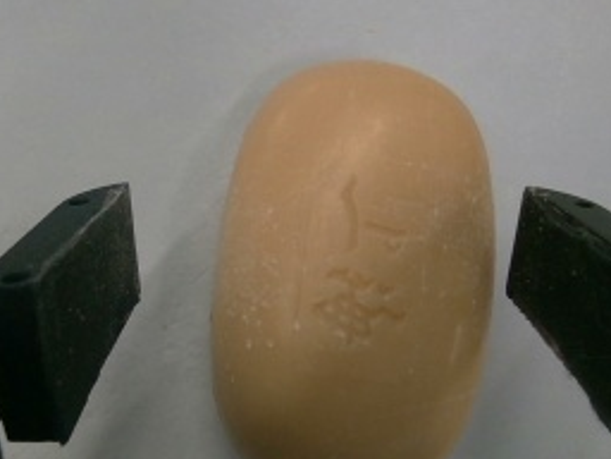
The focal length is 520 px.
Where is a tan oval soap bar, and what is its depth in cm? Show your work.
Position in the image: (352, 295)
Edge pixels: (221, 262), (491, 294)
Size in pixels = √((491 − 221)² + (294 − 262)²) = 272 px
Real size ≈ 5.4 cm
Depth = focal length × real size / size in pixels = 520 × 5.4 / 272 = 10.3 cm
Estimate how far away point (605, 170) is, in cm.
13.4
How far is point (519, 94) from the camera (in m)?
0.137
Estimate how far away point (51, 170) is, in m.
0.129
